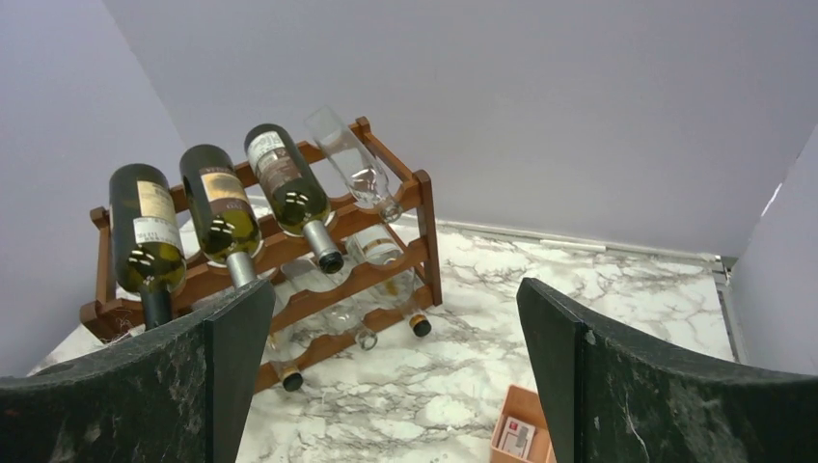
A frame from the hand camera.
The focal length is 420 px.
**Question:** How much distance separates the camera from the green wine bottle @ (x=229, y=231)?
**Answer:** That's 0.497 meters.

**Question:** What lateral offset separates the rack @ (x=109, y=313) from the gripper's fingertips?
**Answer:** 0.324 meters to the left.

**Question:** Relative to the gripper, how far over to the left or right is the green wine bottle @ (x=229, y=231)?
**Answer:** Just about 0.212 meters to the left.

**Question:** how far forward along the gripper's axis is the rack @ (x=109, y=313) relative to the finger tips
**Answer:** Something like 0.143 meters.

